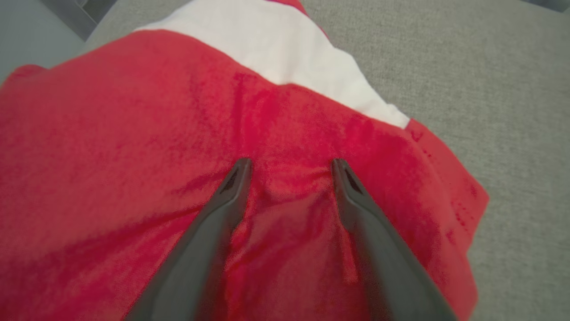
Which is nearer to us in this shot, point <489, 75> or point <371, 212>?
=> point <371, 212>
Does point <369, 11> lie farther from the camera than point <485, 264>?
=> yes
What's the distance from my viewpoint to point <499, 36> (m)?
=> 0.11 m
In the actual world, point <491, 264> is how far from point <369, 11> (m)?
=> 0.13 m
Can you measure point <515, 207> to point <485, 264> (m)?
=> 0.03 m
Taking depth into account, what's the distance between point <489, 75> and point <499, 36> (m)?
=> 0.03 m
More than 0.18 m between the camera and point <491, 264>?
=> no
